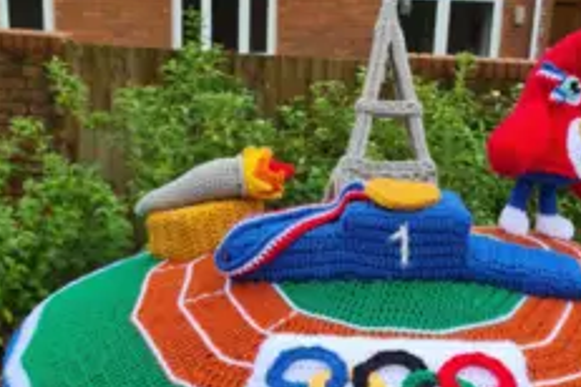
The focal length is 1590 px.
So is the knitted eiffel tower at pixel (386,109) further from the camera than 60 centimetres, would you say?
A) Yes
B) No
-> A
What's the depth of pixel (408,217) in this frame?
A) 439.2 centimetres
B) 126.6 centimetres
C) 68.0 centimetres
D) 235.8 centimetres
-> B
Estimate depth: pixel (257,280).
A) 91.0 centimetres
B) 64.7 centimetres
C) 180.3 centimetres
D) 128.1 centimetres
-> D
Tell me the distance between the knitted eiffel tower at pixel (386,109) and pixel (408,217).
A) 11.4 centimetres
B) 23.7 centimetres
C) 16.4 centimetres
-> C
